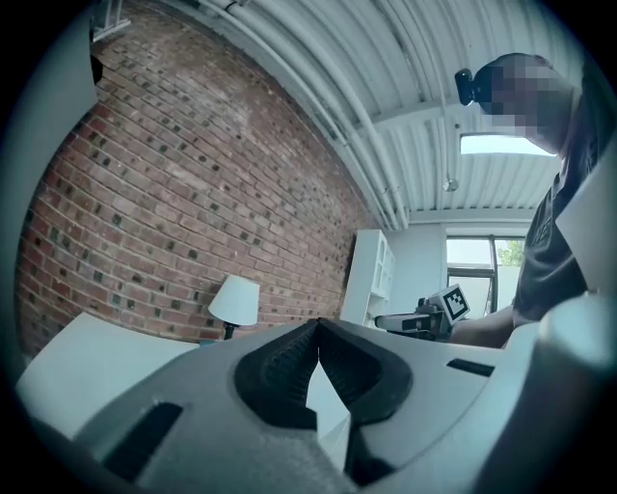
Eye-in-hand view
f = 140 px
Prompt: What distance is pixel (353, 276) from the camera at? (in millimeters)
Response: 1426 mm

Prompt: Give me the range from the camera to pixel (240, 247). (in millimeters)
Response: 709 mm

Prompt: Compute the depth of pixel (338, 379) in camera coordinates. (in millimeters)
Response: 72 mm

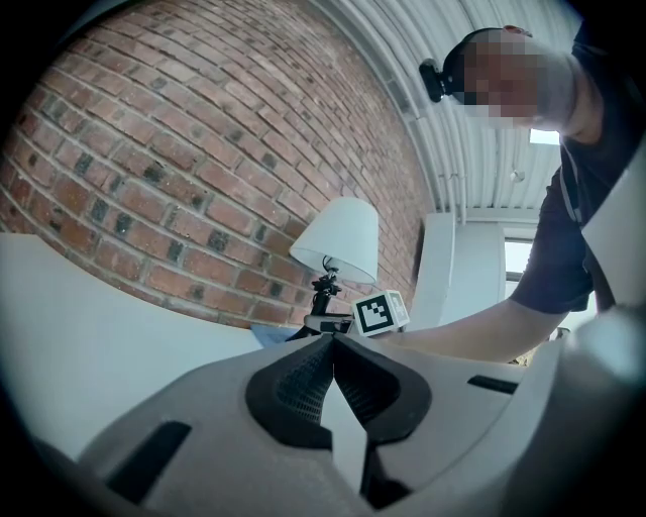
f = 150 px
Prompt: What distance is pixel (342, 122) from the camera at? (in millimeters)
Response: 503 mm

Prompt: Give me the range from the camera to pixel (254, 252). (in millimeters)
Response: 341 mm

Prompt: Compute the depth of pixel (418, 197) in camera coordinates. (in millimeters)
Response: 1289 mm

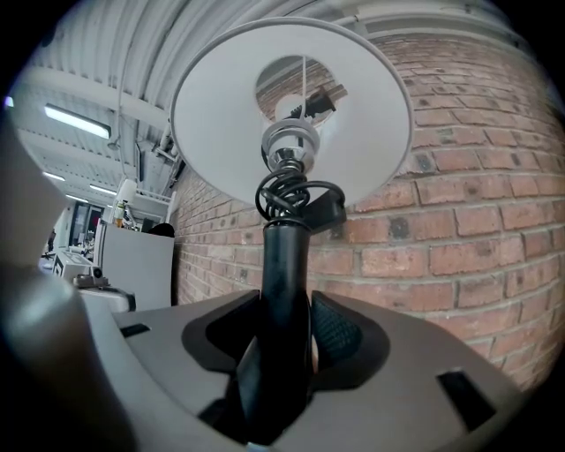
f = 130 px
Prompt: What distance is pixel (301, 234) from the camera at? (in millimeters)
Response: 98 mm

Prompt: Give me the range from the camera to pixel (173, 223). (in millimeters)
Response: 1283 mm

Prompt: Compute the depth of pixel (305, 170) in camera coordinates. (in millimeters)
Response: 116 mm

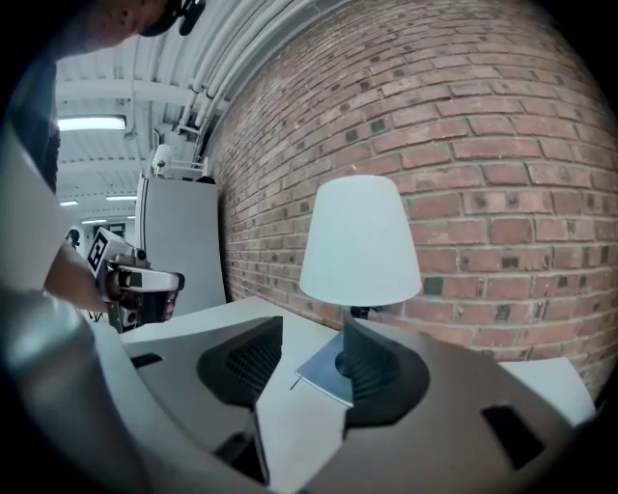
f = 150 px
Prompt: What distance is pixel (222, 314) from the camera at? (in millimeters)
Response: 550 mm

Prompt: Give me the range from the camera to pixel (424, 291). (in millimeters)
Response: 273 mm

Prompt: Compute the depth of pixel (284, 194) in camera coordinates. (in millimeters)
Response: 548 mm

